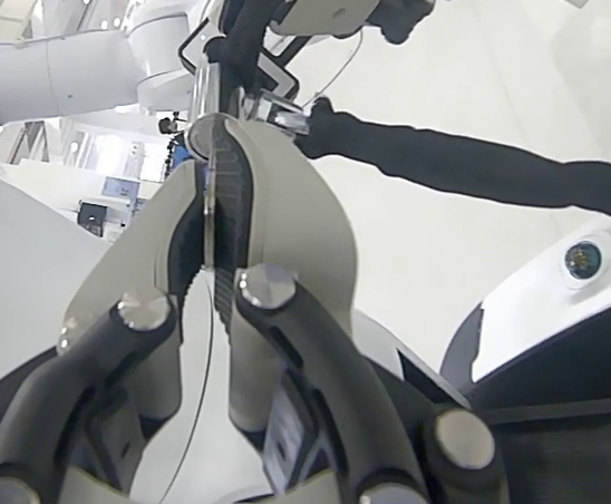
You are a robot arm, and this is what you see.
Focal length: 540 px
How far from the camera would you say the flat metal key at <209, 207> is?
approx. 11.4 centimeters
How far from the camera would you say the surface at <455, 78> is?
approx. 182.4 centimeters
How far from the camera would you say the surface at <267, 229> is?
approx. 10.2 centimeters
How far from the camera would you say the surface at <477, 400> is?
approx. 90.2 centimeters
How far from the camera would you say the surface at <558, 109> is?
approx. 137.5 centimeters
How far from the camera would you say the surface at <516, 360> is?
approx. 83.9 centimeters
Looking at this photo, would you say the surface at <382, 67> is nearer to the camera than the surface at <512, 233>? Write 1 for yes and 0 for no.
0
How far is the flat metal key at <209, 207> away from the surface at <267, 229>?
approx. 1.8 centimeters
